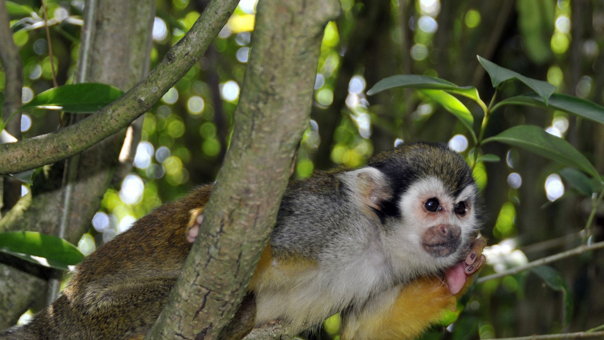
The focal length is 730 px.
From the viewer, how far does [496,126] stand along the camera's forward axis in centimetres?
433

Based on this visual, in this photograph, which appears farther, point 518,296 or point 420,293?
point 518,296

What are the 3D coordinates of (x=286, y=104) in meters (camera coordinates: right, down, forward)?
(-0.03, -0.12, 1.28)

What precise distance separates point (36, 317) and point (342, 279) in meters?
1.11

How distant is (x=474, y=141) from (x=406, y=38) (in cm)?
196

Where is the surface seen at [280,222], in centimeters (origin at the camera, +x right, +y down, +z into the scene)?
(-8, 19, 264)

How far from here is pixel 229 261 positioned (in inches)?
57.7

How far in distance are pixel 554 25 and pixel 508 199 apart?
1.90 m

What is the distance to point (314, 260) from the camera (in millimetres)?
2610

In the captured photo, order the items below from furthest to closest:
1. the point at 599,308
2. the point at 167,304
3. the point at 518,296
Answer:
1. the point at 518,296
2. the point at 599,308
3. the point at 167,304

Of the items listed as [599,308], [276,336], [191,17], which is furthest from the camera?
[191,17]

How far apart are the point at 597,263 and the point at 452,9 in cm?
216

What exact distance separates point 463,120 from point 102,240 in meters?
3.94

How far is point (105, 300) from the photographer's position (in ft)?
7.77

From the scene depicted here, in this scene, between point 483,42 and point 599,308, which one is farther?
point 483,42

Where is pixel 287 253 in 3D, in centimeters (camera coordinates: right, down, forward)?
(-5, 29, 255)

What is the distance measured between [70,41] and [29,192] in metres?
2.31

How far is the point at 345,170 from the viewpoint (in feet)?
9.89

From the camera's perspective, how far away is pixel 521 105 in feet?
17.3

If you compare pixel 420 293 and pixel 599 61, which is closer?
pixel 420 293

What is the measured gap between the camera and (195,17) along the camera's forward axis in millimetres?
5713

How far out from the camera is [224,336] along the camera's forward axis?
209 centimetres

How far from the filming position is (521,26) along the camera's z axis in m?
4.35
